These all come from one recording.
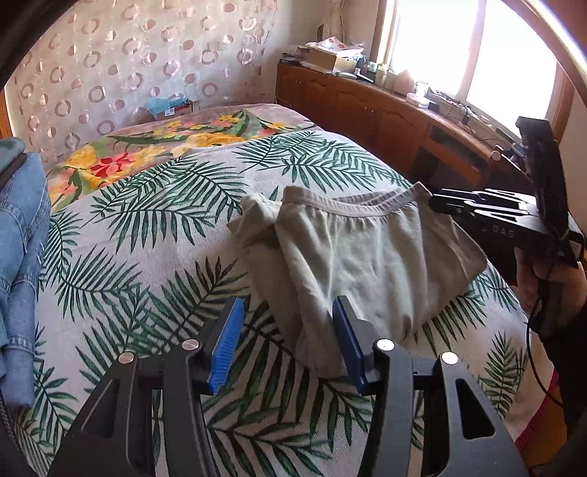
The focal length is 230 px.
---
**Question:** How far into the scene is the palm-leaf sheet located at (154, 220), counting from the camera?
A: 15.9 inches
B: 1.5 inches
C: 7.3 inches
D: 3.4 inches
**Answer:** C

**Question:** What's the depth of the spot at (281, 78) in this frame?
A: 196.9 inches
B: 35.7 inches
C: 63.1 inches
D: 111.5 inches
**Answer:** C

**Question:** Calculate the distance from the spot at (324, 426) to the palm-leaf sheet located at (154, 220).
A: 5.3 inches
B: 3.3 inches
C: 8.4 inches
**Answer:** C

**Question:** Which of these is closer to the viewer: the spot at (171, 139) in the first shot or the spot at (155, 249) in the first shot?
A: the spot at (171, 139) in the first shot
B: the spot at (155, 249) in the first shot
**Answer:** B

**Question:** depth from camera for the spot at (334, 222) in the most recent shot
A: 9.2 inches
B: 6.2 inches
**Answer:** B

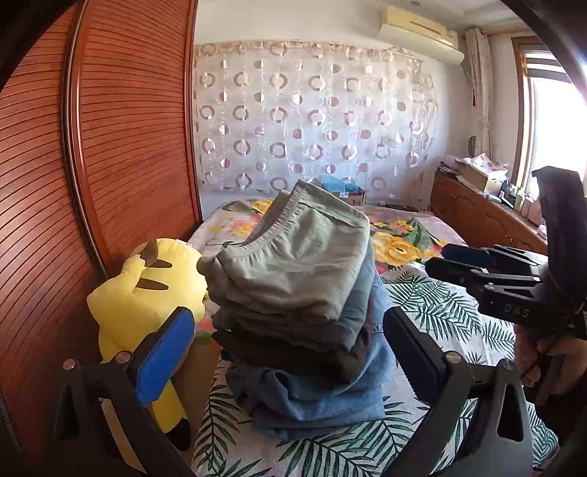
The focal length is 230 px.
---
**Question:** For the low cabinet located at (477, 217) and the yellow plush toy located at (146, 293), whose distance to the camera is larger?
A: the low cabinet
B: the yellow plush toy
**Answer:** A

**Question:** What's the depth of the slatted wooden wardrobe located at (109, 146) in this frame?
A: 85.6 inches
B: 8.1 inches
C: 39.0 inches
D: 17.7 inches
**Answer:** D

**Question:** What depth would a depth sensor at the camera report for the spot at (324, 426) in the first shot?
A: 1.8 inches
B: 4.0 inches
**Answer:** B

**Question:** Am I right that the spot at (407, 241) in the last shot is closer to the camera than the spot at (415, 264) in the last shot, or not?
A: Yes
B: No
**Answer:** B

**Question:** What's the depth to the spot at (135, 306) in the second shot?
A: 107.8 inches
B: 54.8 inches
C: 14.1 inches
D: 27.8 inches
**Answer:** C

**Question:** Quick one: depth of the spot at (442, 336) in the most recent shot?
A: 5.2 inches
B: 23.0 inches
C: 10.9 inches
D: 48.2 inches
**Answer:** C

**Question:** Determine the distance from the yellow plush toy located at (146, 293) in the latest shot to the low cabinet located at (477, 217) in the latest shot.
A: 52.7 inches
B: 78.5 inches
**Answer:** B

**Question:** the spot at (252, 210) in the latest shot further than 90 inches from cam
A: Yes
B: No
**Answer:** B

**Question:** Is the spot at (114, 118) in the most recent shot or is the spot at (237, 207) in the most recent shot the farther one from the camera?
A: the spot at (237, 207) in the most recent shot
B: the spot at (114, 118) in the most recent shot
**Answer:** A

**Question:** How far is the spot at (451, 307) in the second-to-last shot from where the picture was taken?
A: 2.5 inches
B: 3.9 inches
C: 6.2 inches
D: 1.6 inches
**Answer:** C

